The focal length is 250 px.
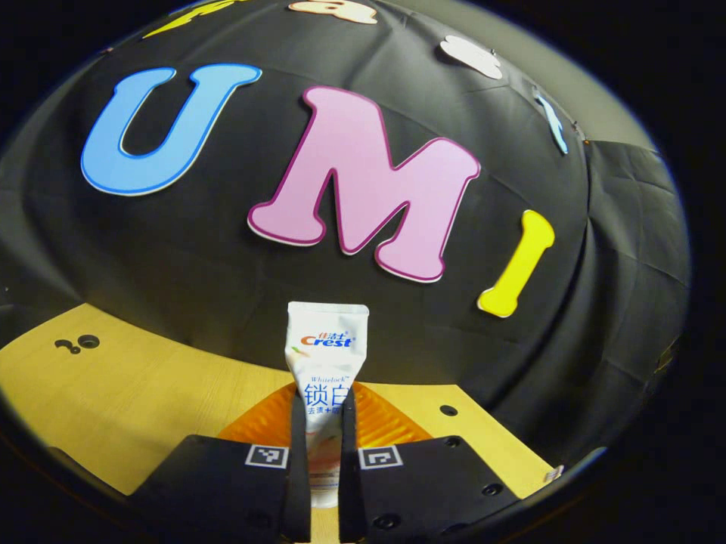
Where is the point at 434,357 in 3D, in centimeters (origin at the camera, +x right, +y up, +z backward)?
(18.3, -23.6, -54.7)

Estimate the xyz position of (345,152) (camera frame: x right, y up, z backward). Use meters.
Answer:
(-0.021, 0.209, -0.330)

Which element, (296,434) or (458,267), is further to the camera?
(458,267)

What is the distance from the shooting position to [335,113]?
0.303 metres

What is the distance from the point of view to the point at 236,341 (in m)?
0.413

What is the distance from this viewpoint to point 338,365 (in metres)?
0.122

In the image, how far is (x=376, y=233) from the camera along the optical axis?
389mm

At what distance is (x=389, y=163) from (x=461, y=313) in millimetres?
381

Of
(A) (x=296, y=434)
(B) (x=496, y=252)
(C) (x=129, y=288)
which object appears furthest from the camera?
(B) (x=496, y=252)

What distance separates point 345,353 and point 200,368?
0.428 meters

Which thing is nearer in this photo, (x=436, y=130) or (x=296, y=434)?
(x=296, y=434)

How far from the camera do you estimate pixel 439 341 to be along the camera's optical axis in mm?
525

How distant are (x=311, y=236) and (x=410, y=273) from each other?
19.0 cm

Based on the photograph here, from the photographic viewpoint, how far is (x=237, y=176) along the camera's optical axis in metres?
0.295

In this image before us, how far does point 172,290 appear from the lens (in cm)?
33.5

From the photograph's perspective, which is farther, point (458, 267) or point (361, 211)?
point (458, 267)

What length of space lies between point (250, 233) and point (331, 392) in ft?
0.996

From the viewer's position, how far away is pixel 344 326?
13.2cm

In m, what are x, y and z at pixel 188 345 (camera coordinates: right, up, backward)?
(-0.371, -0.183, -0.401)

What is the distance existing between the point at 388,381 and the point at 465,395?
28.6cm

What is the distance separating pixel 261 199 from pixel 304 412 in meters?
0.323

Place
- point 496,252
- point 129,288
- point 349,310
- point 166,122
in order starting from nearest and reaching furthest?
point 349,310 < point 166,122 < point 129,288 < point 496,252

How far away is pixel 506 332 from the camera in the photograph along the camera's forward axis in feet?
1.910
